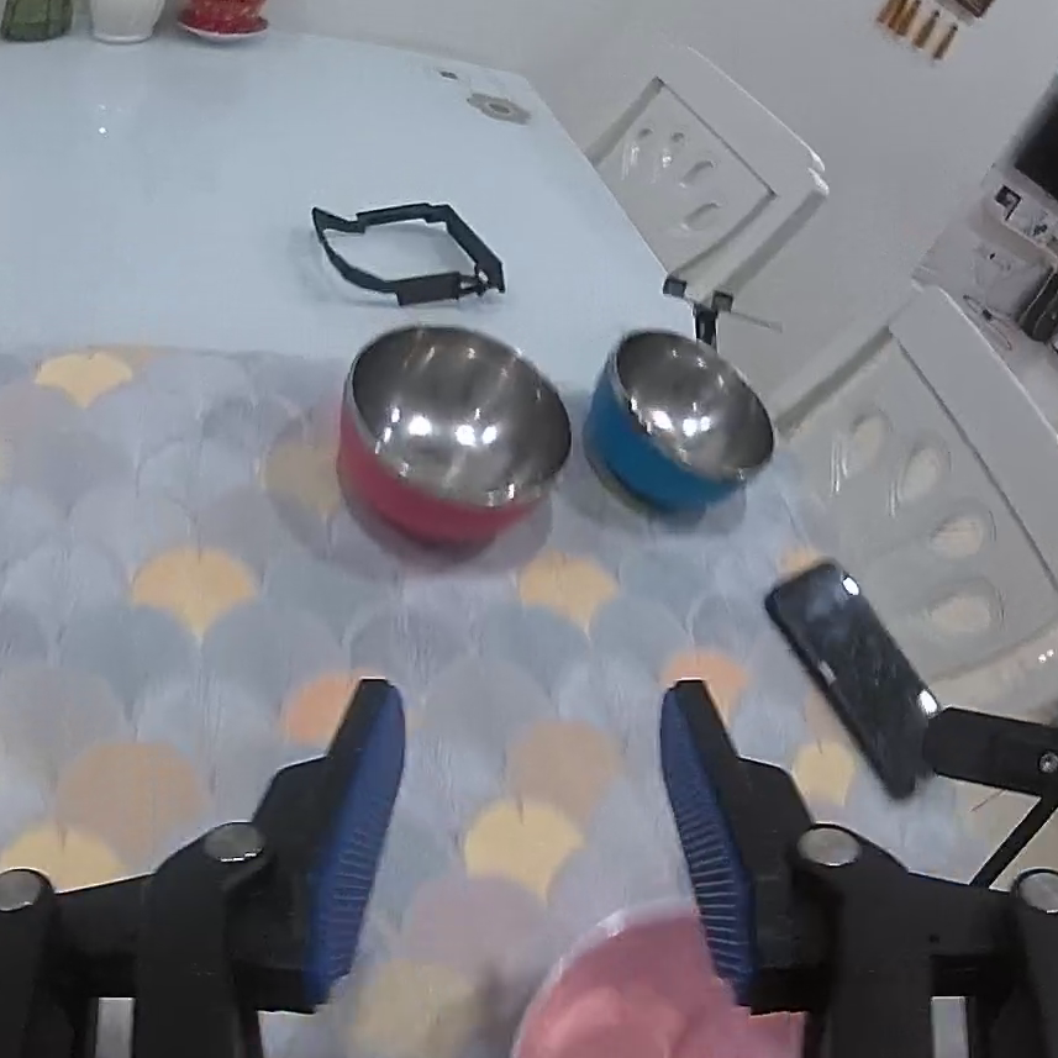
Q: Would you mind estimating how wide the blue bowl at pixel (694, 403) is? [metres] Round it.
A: It measures about 0.11 metres.
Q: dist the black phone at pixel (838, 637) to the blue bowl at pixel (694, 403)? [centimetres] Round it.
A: roughly 18 centimetres
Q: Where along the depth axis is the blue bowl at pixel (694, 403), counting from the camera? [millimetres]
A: The blue bowl at pixel (694, 403) sits about 481 millimetres away.
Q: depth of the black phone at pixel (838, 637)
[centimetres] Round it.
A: Approximately 44 centimetres.
